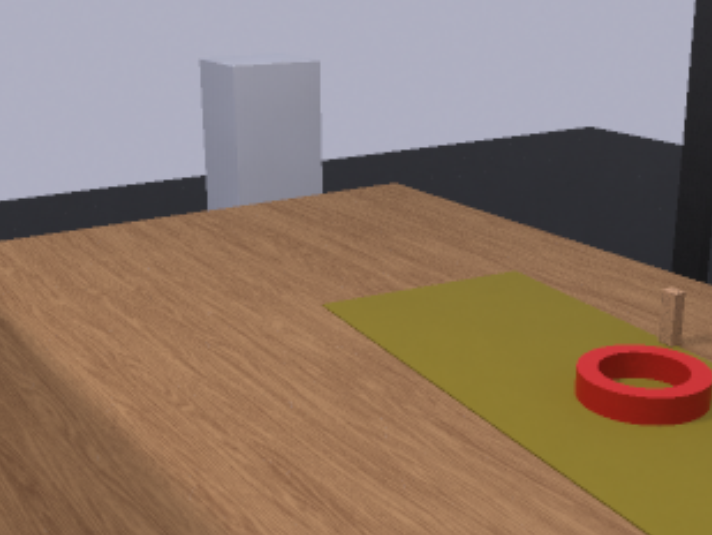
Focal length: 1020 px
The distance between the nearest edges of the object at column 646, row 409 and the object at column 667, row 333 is 0.065 m.
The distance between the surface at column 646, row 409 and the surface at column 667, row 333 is 0.179 m.
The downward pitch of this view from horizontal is 17°.
